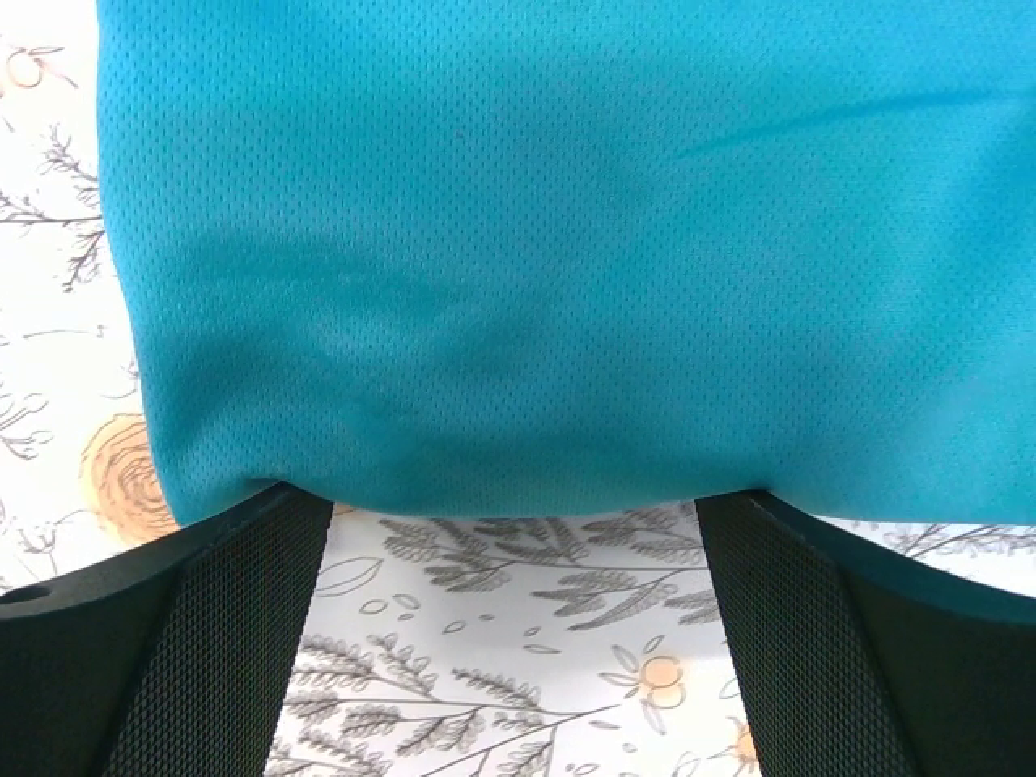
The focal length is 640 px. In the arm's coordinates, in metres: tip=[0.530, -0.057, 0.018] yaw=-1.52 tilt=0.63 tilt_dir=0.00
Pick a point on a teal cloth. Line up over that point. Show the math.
Teal cloth: at (476, 258)
Spot straight below the gripper: (512, 477)
Error right in the picture ≈ -0.006 m
Error up in the picture ≈ 0.051 m
Picture right, in the arm's axes = (cos(yaw), sin(yaw)) = (cos(-1.52), sin(-1.52)) = (0.051, -0.999)
Picture up, in the arm's axes = (-sin(yaw), cos(yaw)) = (0.999, 0.051)
Move = error right × picture right + error up × picture up = -0.006 × (0.051, -0.999) + 0.051 × (0.999, 0.051) = (0.051, 0.009) m
Goal = tip + move = (0.530, -0.057) + (0.051, 0.009) = (0.581, -0.048) m
Length of the move = √(0.051² + 0.009²) = 0.052 m
Lined up to begin with (within 0.02 m)? 0.052 ≥ 0.02, so no
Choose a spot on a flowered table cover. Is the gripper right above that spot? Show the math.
Flowered table cover: at (552, 646)
Spot straight below the gripper: (512, 477)
Error right in the picture ≈ 0.010 m
Error up in the picture ≈ -0.050 m
Picture right, in the arm's axes = (cos(yaw), sin(yaw)) = (cos(-1.52), sin(-1.52)) = (0.051, -0.999)
Picture up, in the arm's axes = (-sin(yaw), cos(yaw)) = (0.999, 0.051)
Move = error right × picture right + error up × picture up = 0.010 × (0.051, -0.999) + (-0.050) × (0.999, 0.051) = (-0.049, -0.013) m
Goal = tip + move = (0.530, -0.057) + (-0.049, -0.013) = (0.481, -0.070) m
Length of the move = √((-0.049)² + (-0.013)²) = 0.051 m
Lined up (within 0.02 m)? 0.051 ≥ 0.02, so no
